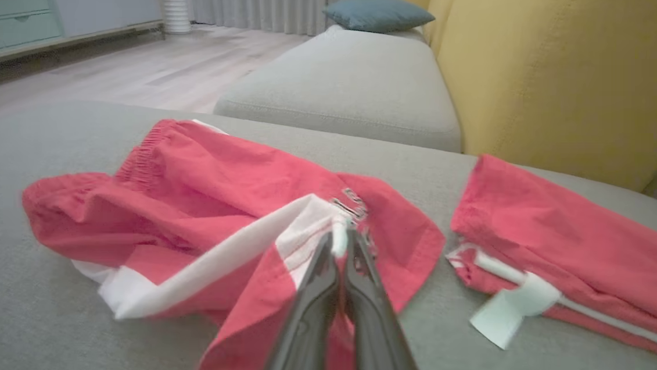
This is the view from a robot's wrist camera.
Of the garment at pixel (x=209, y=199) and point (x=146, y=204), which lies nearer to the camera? point (x=146, y=204)
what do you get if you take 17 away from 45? 45 minus 17 is 28.
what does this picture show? it shows a gripper at a piece of red and white clothing on a grey couch-like surface, with more red clothing beside it.
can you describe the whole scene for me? a gripper is reaching down to a crumpled pinkish-red garment with white trim, lying on a grey upholstered surface, and another piece of similar red clothing sits folded on the right. behind them there's a yellow backrest, a grey cushioned seat and a blue-grey pillow. a pale wood floor and part of a light green cabinet show in the background.
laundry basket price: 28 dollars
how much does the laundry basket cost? the laundry basket costs 28 dollars.
